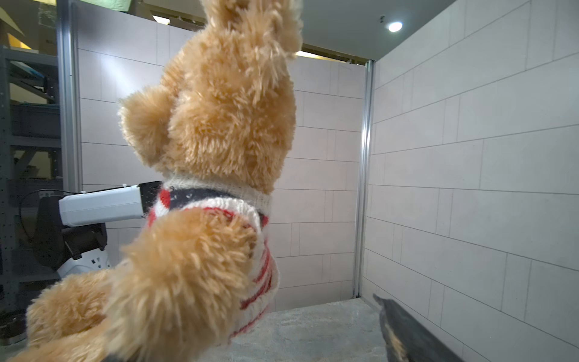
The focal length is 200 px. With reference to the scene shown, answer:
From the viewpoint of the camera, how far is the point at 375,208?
0.846 meters

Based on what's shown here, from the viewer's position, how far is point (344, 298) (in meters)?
0.930

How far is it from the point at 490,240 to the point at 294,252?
59.1 centimetres

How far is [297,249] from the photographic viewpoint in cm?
85.7

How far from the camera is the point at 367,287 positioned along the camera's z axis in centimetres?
88.0

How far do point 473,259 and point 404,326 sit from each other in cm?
65.4

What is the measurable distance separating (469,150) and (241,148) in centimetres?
67.9

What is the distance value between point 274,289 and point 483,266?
639mm

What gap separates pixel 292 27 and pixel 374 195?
858mm

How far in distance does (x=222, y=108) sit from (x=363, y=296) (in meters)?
1.016

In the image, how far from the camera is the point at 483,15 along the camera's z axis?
19.88 inches

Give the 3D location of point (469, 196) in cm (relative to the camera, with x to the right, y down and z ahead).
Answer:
(50.4, 0.3, 53.4)

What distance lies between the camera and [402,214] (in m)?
0.726

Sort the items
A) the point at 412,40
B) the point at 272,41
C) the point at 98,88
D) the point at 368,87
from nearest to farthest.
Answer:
1. the point at 272,41
2. the point at 98,88
3. the point at 412,40
4. the point at 368,87

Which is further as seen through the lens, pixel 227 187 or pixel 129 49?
pixel 129 49

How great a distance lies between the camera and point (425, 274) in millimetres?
643

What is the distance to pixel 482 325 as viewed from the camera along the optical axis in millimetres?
504

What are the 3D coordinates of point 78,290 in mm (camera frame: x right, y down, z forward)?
(-166, 74, 168)

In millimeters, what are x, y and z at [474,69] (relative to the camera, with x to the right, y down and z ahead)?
(504, -303, 523)

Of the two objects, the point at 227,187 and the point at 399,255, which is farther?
the point at 399,255

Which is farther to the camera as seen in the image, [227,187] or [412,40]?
[412,40]

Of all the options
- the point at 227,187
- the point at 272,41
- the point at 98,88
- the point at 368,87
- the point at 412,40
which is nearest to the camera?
the point at 272,41

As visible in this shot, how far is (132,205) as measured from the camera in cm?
35.4
